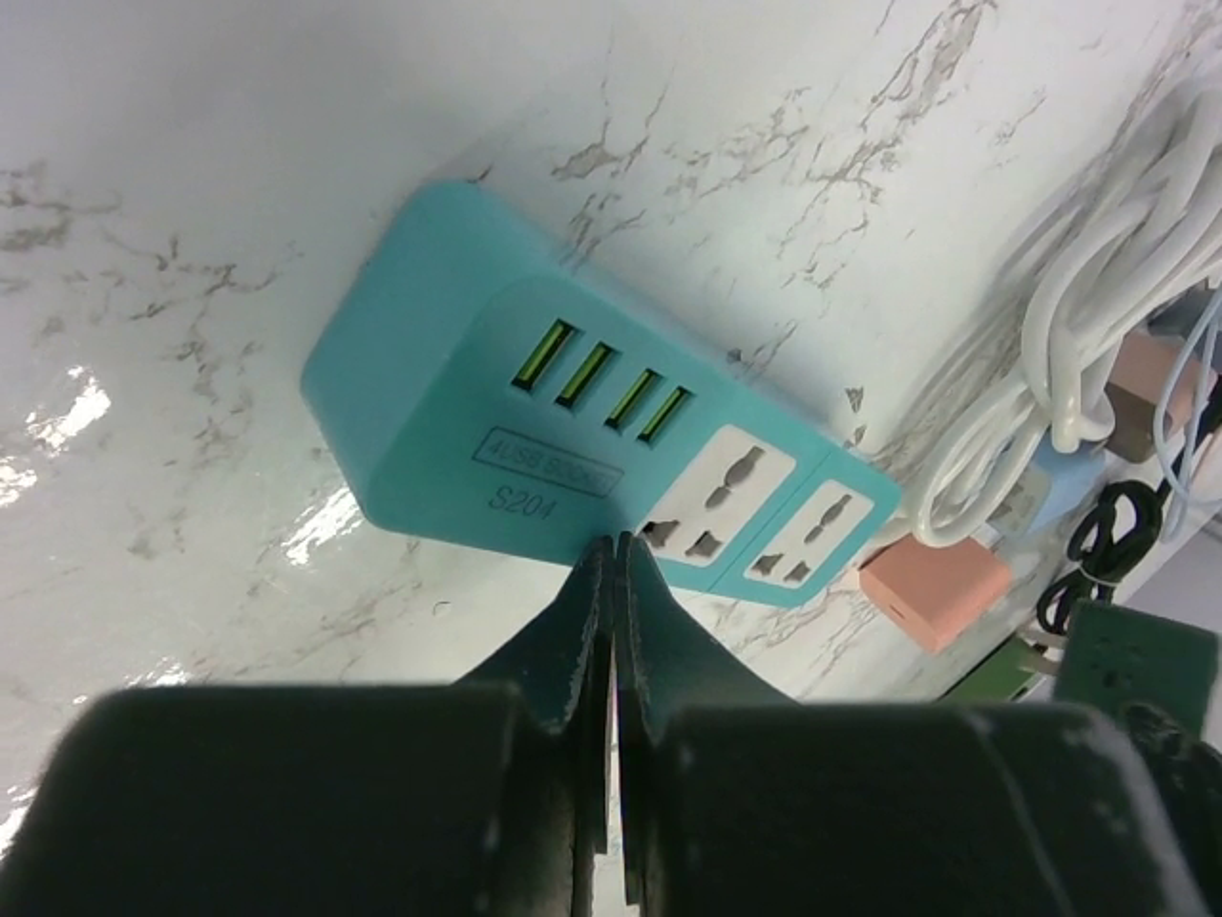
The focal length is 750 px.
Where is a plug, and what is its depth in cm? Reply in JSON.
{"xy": [930, 591], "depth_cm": 30.1}
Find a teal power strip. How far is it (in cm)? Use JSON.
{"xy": [506, 405], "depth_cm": 11.4}
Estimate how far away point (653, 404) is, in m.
0.131
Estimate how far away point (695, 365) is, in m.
0.132
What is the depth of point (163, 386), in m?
0.115
